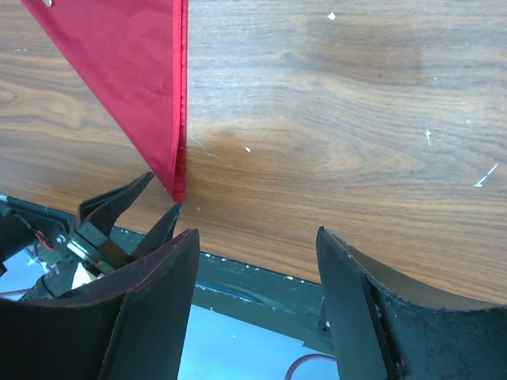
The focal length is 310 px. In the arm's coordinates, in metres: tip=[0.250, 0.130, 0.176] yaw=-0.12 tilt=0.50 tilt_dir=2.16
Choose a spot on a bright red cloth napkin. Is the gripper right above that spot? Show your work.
Bright red cloth napkin: pixel (125, 45)
Spot straight below the gripper: (319, 132)
Error right in the picture ≈ -0.198 m
Error up in the picture ≈ 0.071 m
Picture right, in the arm's axes = (cos(yaw), sin(yaw)) = (cos(-0.12), sin(-0.12)) = (0.993, -0.120)
Picture up, in the arm's axes = (-sin(yaw), cos(yaw)) = (0.120, 0.993)
Move = error right × picture right + error up × picture up = -0.198 × (0.993, -0.120) + 0.071 × (0.120, 0.993) = (-0.188, 0.094) m
Target = tip + move = (0.250, 0.130) + (-0.188, 0.094) = (0.062, 0.224) m
Length of the move = √((-0.188)² + 0.094²) = 0.210 m
Lined up (within 0.02 m)? 0.210 ≥ 0.02, so no
